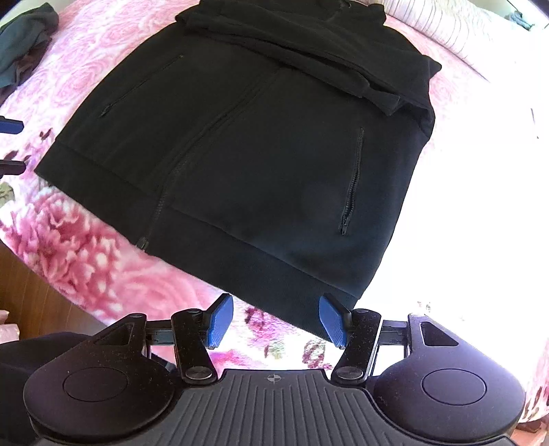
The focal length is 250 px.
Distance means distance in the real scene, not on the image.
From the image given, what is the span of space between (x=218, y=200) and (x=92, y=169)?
0.550ft

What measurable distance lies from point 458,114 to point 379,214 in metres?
0.33

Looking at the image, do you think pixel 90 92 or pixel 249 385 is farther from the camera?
pixel 90 92

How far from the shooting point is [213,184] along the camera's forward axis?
254mm

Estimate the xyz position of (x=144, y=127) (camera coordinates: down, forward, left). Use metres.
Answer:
(-0.134, 0.266, 0.149)

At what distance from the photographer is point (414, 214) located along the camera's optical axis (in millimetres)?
289

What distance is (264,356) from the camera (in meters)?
0.24

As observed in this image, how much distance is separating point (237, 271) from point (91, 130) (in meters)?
0.27

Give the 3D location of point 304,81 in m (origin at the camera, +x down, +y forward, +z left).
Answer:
(-0.210, 0.299, -0.049)

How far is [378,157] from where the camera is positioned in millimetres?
286

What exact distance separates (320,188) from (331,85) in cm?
16.4

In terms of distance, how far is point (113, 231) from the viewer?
0.24m

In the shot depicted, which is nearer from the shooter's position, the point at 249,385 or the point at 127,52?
the point at 249,385

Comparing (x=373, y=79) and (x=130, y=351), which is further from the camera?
(x=373, y=79)

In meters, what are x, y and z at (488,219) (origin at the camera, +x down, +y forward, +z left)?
(-0.030, 0.302, -0.357)

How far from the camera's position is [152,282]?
0.792ft

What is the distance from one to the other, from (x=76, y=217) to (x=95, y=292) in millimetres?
91

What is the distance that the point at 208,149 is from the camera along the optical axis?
263mm

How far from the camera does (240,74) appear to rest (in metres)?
0.29

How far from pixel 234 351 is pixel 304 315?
0.08 m

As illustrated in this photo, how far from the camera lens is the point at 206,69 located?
29.3cm
